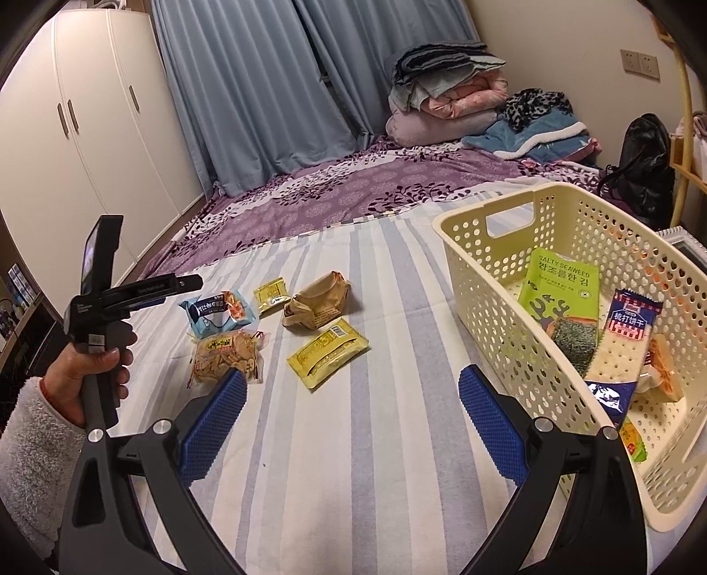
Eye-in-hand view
The actual distance between the spot at (423, 479) and the spot at (305, 84) is close to 160.4 centimeters.
The spot at (305, 84) has a depth from the camera of 113.0 centimeters.
The camera is separated from the spot at (500, 390) by 18.9 centimeters.
Comparing the spot at (540, 352) with the spot at (204, 277), the nearer to the camera is the spot at (540, 352).
